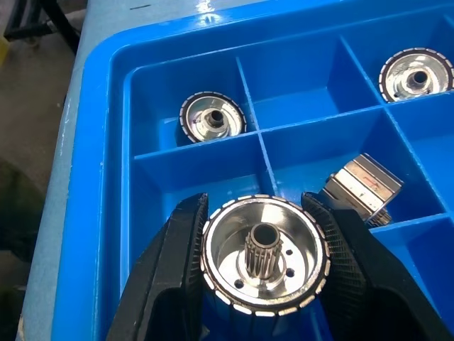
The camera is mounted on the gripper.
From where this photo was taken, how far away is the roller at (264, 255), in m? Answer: Close to 0.073 m.
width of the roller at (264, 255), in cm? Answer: 3.5 cm wide.
